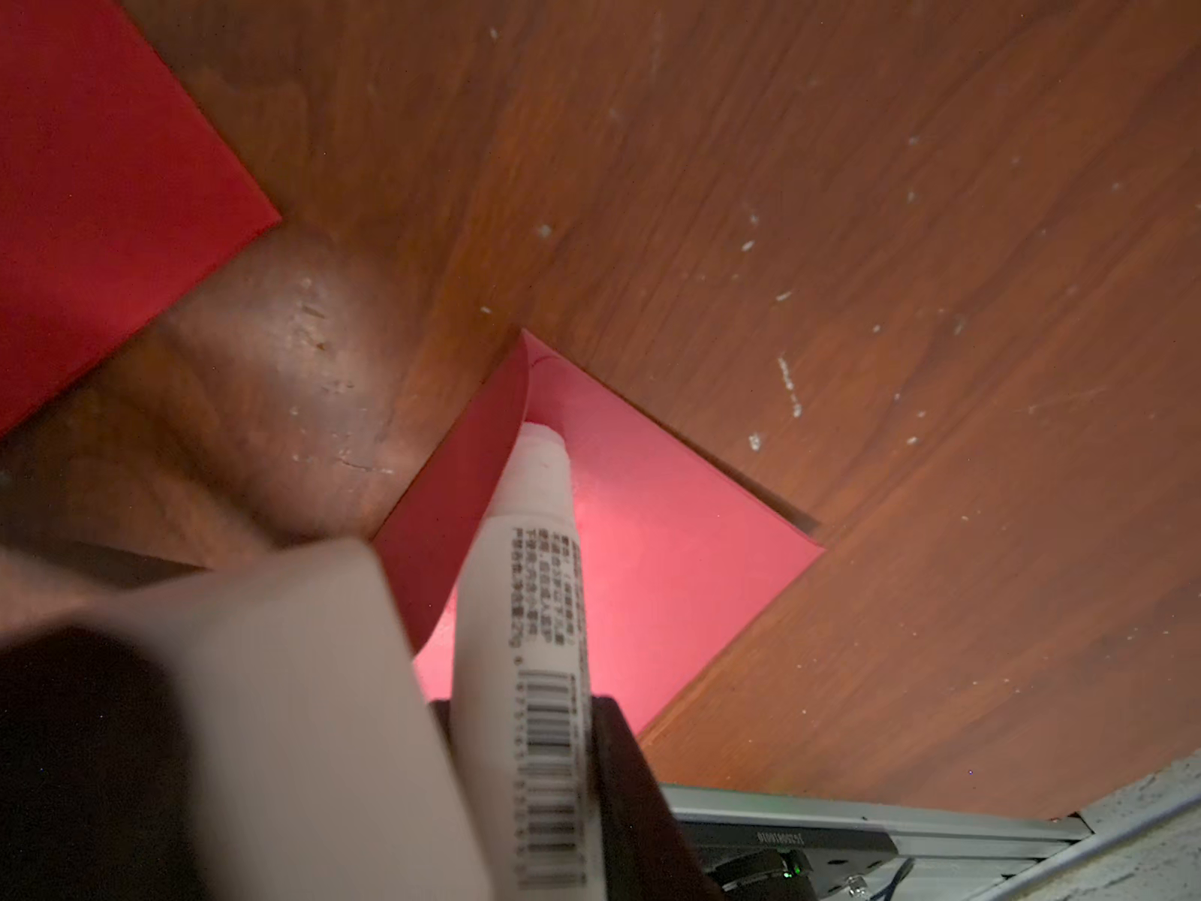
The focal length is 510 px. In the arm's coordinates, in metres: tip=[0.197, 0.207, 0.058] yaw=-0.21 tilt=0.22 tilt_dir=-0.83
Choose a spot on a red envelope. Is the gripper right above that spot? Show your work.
Red envelope: pixel (690, 555)
Going straight down, the gripper lands at: (499, 539)
Offset right in the image ≈ 0.057 m
Offset up in the image ≈ -0.015 m
Image right, in the arm's axes = (cos(yaw), sin(yaw)) = (cos(-0.21), sin(-0.21)) = (0.978, -0.208)
Image up, in the arm's axes = (-sin(yaw), cos(yaw)) = (0.208, 0.978)
Move = offset right × image right + offset up × image up = 0.057 × (0.978, -0.208) + (-0.015) × (0.208, 0.978) = (0.053, -0.027) m
New position = tip + move = (0.197, 0.207) + (0.053, -0.027) = (0.250, 0.180) m
Length of the move = √(0.053² + (-0.027)²) = 0.059 m
Lined up (within 0.02 m)? 0.059 ≥ 0.02, so no
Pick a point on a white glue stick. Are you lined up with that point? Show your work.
White glue stick: pixel (519, 718)
Going straight down, the gripper lands at: (499, 539)
Offset right in the image ≈ -0.003 m
Offset up in the image ≈ 0.021 m (measured parallel to the ground, though from here the point appears below the landing spot)
Image right, in the arm's axes = (cos(yaw), sin(yaw)) = (cos(-0.21), sin(-0.21)) = (0.978, -0.208)
Image up, in the arm's axes = (-sin(yaw), cos(yaw)) = (0.208, 0.978)
Move = offset right × image right + offset up × image up = -0.003 × (0.978, -0.208) + 0.021 × (0.208, 0.978) = (0.001, 0.021) m
New position = tip + move = (0.197, 0.207) + (0.001, 0.021) = (0.198, 0.228) m
Length of the move = √(0.001² + 0.021²) = 0.021 m
Lined up (within 0.02 m)? 0.021 ≥ 0.02, so no
